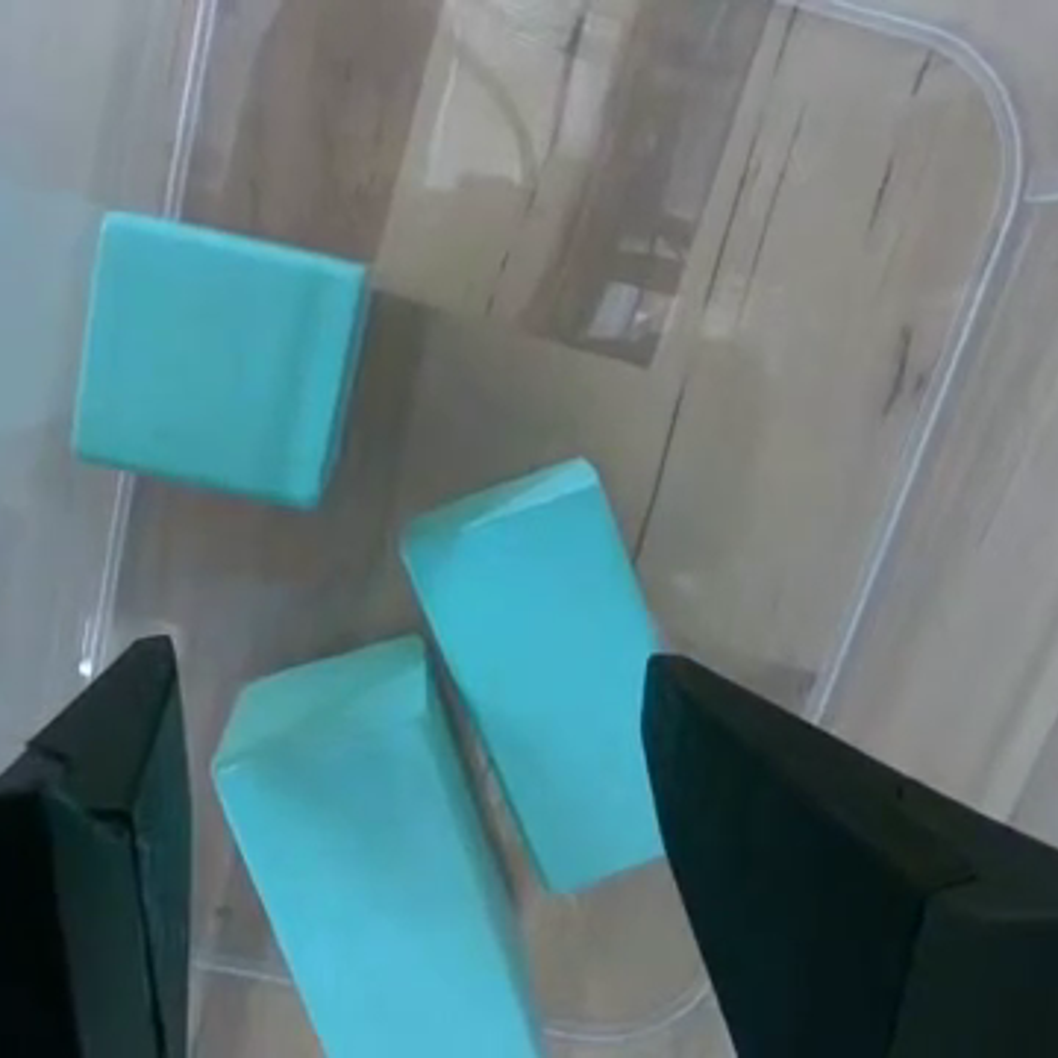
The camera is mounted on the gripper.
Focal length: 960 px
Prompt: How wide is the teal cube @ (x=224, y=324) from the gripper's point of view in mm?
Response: approx. 31 mm

